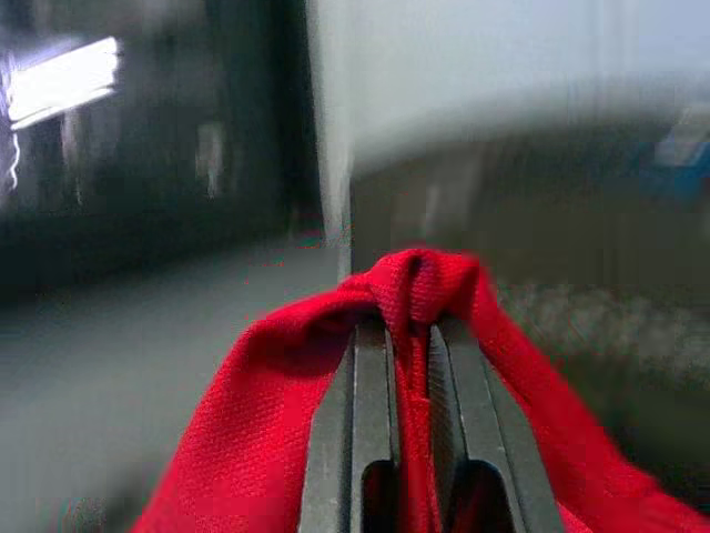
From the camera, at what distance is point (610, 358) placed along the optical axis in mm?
301

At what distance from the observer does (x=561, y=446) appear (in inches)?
4.22

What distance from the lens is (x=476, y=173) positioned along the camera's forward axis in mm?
328

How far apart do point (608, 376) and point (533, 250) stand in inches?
3.90

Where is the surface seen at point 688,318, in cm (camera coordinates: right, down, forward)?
(19.9, 3.4, 26.8)

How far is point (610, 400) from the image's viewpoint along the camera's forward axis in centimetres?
30.7

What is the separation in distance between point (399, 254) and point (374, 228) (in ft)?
1.009

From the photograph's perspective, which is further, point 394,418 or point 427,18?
point 427,18

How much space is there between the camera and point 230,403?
0.096 metres

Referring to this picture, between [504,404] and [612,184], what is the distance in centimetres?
24.8

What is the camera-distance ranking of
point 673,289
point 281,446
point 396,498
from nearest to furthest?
point 396,498
point 281,446
point 673,289

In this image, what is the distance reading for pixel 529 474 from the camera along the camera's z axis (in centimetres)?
6.4

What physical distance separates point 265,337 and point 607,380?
0.288 meters

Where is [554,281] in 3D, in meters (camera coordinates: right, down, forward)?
(0.138, 0.014, 0.312)

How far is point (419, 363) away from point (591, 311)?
0.256 meters

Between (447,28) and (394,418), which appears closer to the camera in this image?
(394,418)

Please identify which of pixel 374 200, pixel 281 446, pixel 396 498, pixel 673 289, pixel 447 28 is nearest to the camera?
pixel 396 498

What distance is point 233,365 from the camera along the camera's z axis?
99 mm

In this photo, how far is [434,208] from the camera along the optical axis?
0.356 metres

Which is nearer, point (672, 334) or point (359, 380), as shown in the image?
point (359, 380)

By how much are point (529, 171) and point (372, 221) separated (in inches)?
5.69

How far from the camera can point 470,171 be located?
33.1 centimetres

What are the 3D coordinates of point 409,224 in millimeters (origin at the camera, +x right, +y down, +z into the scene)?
(45, -30, 375)
